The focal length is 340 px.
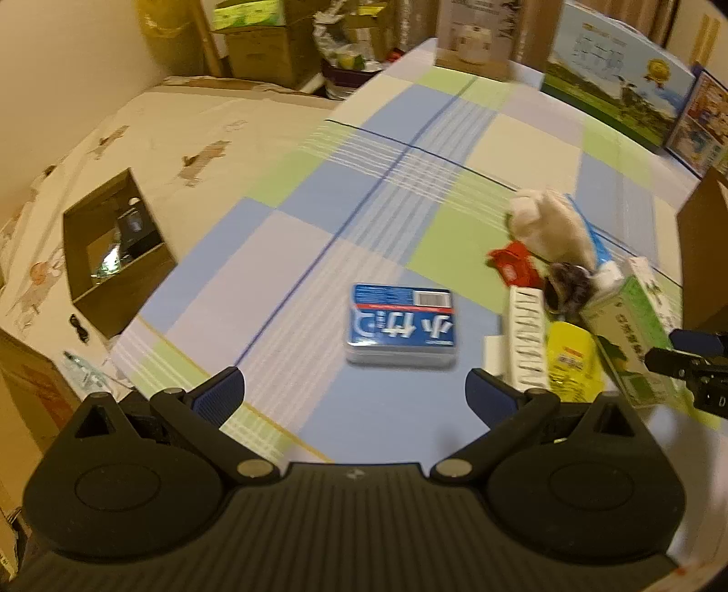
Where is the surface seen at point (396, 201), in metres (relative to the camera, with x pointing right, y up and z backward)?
(0.043, 0.093, -0.348)

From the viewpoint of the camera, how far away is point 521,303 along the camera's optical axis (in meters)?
0.23

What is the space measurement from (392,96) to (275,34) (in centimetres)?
73.3

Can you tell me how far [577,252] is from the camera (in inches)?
10.47

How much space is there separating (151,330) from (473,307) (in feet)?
0.96

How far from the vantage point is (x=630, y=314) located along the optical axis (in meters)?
0.20

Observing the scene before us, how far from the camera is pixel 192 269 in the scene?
1.001 ft

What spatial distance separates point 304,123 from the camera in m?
0.88

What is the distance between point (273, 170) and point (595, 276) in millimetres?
370

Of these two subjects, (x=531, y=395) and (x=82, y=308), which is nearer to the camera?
(x=531, y=395)

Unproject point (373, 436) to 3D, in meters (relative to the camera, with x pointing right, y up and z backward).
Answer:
(0.013, -0.106, -0.230)

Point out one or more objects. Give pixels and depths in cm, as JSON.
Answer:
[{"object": "blue card box", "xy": [401, 326], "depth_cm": 24.0}]

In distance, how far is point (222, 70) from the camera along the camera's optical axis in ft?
3.45

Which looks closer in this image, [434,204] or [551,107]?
[434,204]

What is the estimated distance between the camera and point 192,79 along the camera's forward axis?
1.10 metres

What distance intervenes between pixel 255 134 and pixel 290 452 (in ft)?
2.89

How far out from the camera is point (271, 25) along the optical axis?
31.73 inches
